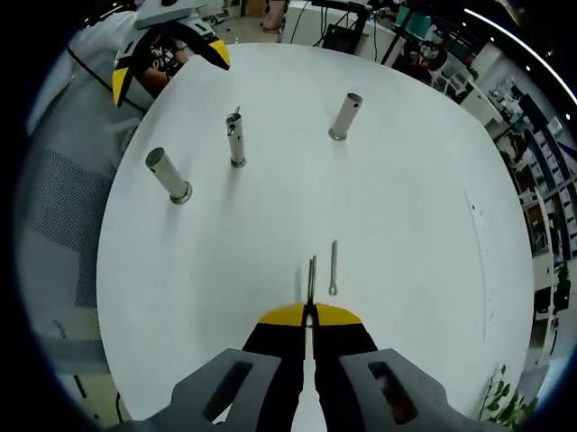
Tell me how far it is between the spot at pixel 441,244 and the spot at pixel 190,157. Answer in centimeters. 33.6 cm
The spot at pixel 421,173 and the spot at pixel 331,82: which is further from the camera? the spot at pixel 331,82
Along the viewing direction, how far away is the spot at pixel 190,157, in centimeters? 18.8 cm
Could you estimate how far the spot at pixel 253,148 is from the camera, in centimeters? 20.5 cm
